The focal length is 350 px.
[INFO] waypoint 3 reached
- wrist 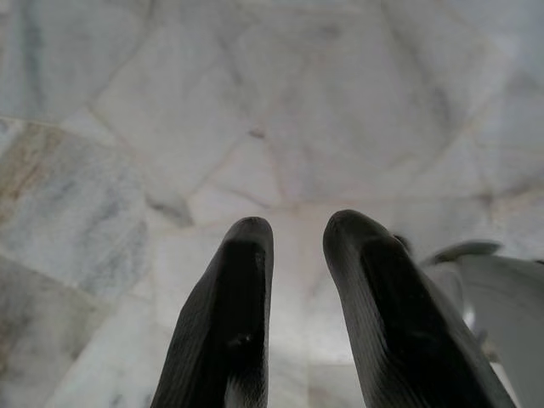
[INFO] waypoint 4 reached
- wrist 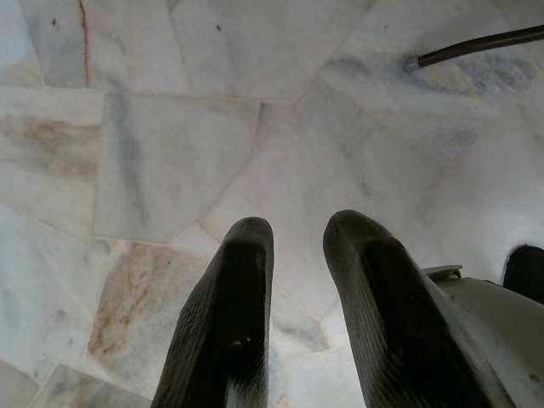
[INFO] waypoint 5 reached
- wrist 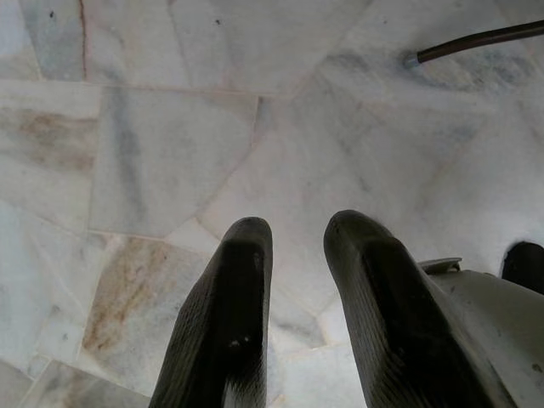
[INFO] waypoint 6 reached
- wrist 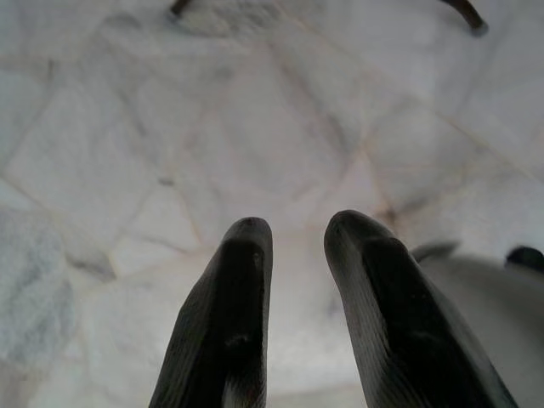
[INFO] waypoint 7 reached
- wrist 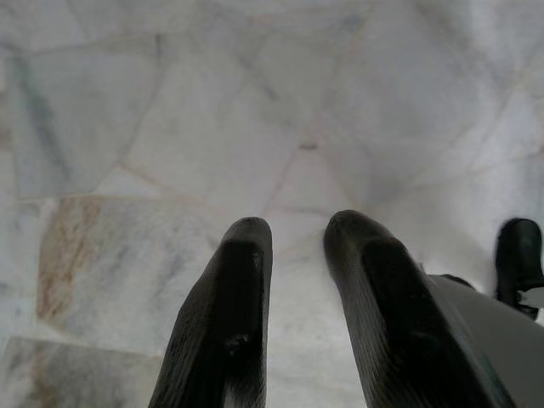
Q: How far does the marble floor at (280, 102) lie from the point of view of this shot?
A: About 0.695 m
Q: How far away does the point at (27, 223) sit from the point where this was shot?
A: About 0.770 m
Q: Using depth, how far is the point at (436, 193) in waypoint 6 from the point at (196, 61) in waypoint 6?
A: About 0.589 m
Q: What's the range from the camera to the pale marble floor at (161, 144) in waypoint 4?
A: About 0.763 m
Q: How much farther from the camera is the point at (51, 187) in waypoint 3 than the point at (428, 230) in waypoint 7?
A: 0.147 m
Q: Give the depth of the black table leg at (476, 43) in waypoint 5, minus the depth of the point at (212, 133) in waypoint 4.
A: -0.166 m
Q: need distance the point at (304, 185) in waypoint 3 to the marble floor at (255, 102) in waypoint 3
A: About 0.206 m
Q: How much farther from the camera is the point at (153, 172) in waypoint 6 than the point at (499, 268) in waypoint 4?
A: 0.100 m
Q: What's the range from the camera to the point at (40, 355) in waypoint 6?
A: About 0.754 m
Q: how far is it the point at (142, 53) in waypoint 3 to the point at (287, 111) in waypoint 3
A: About 0.398 m
